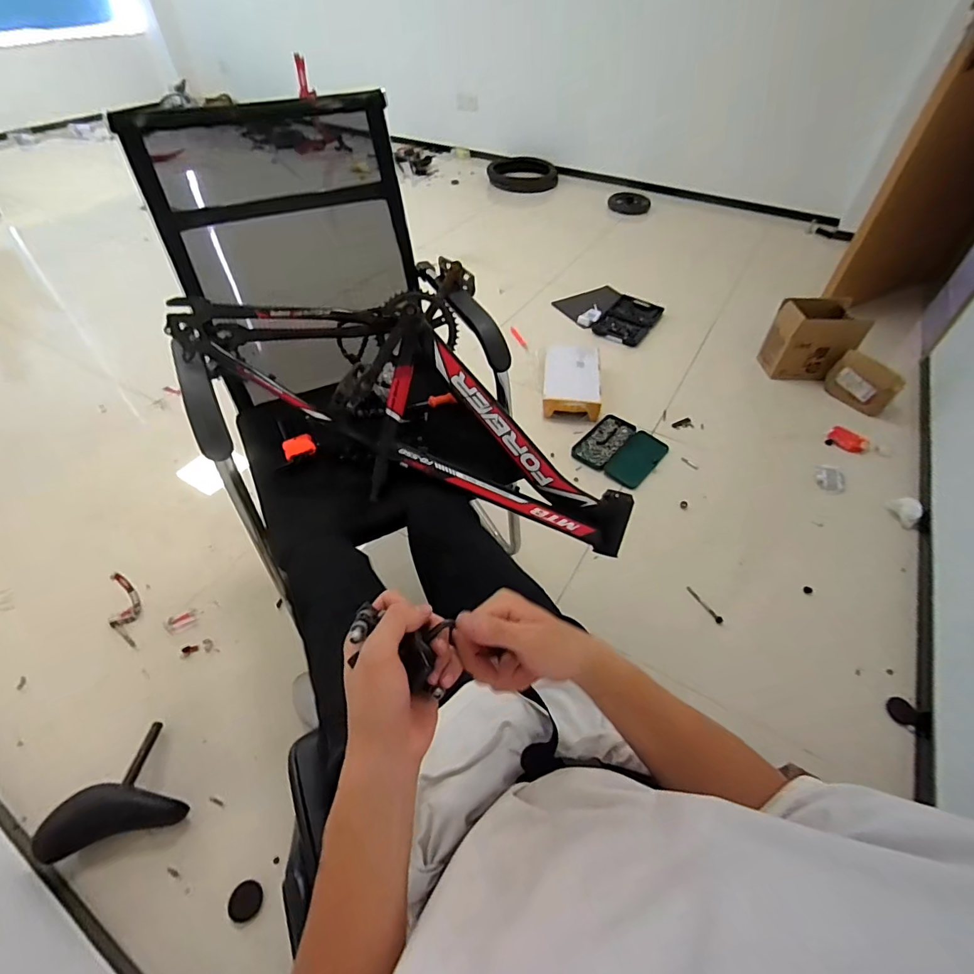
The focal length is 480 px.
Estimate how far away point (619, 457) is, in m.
1.573
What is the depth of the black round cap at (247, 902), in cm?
83.1
